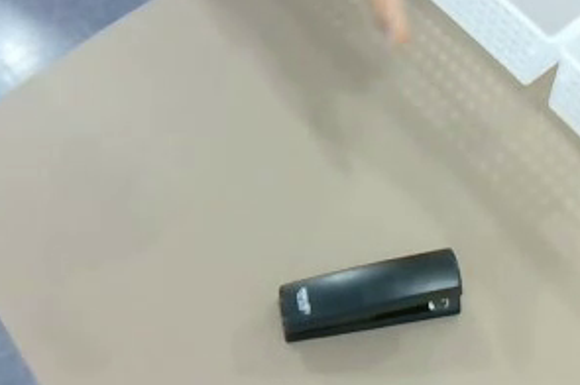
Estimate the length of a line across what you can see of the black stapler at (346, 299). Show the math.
Real size ~ 11.2 cm
Edge pixels: (282, 310), (460, 280)
Size in pixels = sqrt((460 - 282)**2 + (310 - 280)**2) = 181 px
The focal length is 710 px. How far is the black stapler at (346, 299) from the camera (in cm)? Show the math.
Depth = focal length * real size / size in pixels = 710 * 11.2 / 181 = 43.9 cm
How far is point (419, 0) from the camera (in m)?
0.575
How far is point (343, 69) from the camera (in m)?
0.549
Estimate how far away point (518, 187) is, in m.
0.508
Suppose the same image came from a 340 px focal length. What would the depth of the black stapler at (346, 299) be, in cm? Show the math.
Depth = focal length * real size / size in pixels = 340 * 11.2 / 181 = 21.0 cm
